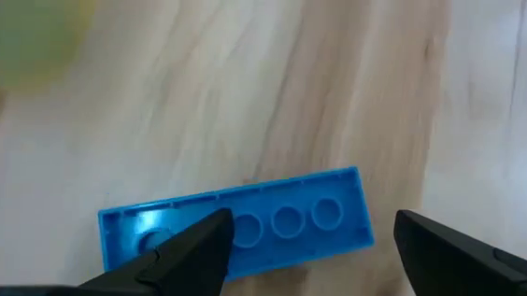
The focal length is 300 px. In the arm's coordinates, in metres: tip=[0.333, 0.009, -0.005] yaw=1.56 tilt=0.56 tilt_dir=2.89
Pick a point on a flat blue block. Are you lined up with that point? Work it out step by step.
Flat blue block: at (238, 224)
Where the gripper would land: (318, 223)
Error right in the image ≈ -0.029 m
Error up in the image ≈ 0.000 m
Image right, in the arm's axes = (cos(yaw), sin(yaw)) = (cos(1.56), sin(1.56)) = (0.011, 1.000)
Image up, in the arm's axes = (-sin(yaw), cos(yaw)) = (-1.000, 0.011)
Move = error right × image right + error up × image up = -0.029 × (0.011, 1.000) + 0.000 × (-1.000, 0.011) = (0.000, -0.029) m
Target = tip + move = (0.333, 0.009) + (0.000, -0.029) = (0.333, -0.020) m
Distance to move = √(0.000² + (-0.029)²) = 0.029 m
Lined up (within 0.02 m)? 0.029 ≥ 0.02, so no
